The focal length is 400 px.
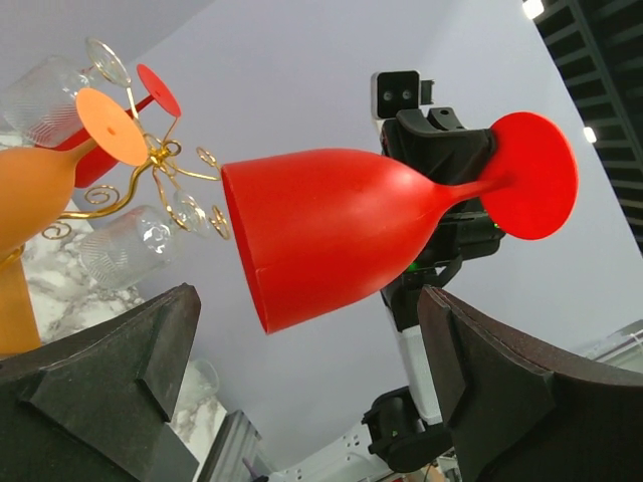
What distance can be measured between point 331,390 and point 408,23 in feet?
2.559

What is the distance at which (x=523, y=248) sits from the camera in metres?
0.803

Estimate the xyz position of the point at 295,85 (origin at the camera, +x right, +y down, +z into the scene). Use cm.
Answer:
(-5.7, -31.3, 76.7)

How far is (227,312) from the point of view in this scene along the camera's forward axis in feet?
2.859

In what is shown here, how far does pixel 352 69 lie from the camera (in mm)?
750

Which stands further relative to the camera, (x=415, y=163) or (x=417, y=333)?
(x=417, y=333)

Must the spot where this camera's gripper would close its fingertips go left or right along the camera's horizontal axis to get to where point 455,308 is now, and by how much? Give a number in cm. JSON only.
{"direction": "right", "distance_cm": 4.5}

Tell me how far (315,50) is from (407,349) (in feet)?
1.912

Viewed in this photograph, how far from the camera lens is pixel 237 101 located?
30.81 inches

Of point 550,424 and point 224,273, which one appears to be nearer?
point 550,424

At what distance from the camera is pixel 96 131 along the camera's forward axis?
1.058 feet

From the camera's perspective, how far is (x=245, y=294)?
0.862 meters

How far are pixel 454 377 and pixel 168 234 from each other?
0.348m

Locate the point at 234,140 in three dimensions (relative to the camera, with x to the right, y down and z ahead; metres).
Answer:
(-0.184, -0.215, 0.799)

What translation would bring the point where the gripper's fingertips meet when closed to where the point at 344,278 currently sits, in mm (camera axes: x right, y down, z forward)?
(15, -5, 20)

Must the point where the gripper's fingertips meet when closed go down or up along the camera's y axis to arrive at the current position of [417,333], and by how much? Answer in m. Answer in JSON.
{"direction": "down", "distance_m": 0.081}

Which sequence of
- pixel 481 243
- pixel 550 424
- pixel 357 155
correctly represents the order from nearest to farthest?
pixel 550 424 < pixel 357 155 < pixel 481 243

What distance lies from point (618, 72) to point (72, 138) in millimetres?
2935

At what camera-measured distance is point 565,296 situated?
2.697 feet

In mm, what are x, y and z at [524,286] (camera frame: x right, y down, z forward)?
(420, 86, 822)

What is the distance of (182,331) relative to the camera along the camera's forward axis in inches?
5.31

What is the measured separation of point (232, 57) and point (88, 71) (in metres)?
0.414

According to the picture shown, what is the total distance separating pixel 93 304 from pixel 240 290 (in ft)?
0.922

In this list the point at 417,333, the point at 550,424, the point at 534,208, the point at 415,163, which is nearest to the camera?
the point at 550,424

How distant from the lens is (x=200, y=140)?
803 millimetres

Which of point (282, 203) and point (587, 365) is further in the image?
point (282, 203)

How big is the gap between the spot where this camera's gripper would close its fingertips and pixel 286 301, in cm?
1.7
